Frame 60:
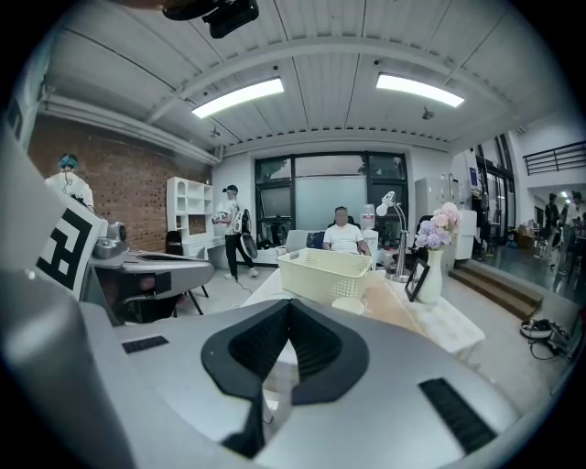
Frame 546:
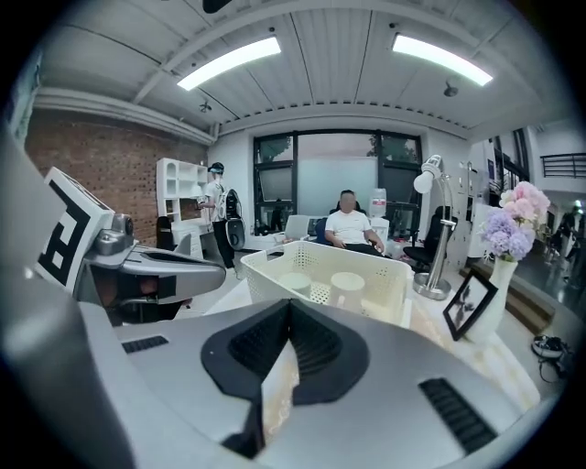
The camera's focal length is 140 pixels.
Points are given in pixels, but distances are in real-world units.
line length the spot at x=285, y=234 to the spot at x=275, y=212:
2.4 ft
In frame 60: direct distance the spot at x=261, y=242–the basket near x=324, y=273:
9.8 ft
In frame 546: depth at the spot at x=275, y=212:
9.9 ft
